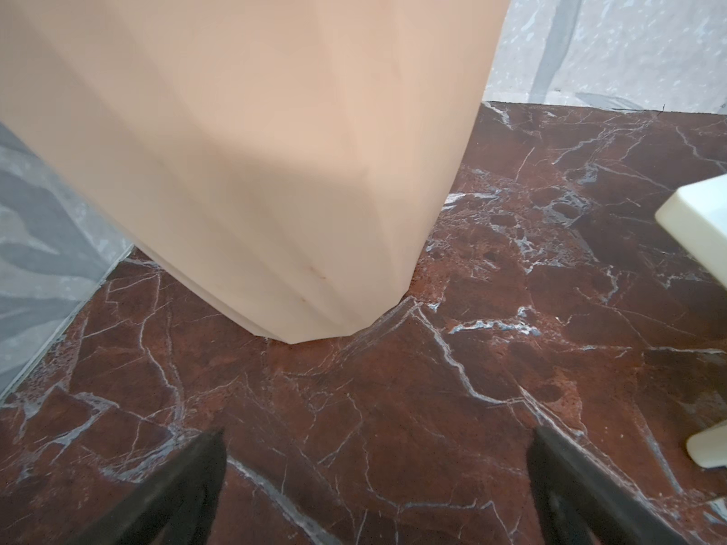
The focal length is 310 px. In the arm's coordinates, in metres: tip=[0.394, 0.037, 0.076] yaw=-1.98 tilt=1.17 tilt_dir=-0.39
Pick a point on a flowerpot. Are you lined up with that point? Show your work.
Flowerpot: at (270, 165)
Going straight down, the gripper lands at: (379, 479)
Gap right in the picture ~ -0.024 m
Gap up in the picture ~ 0.044 m
Picture right, in the arm's axes = (cos(yaw), sin(yaw)) = (cos(-1.98), sin(-1.98)) = (-0.398, -0.917)
Picture up, in the arm's axes = (-sin(yaw), cos(yaw)) = (0.917, -0.398)
Move = gap right * picture right + gap up * picture up = -0.024 * (-0.398, -0.917) + 0.044 * (0.917, -0.398) = (0.050, 0.004) m
New position = tip + move = (0.394, 0.037) + (0.050, 0.004) = (0.444, 0.041) m
Distance to move = sqrt(0.050**2 + 0.004**2) = 0.050 m
Lined up (within 0.02 m)? 0.050 >= 0.02, so no
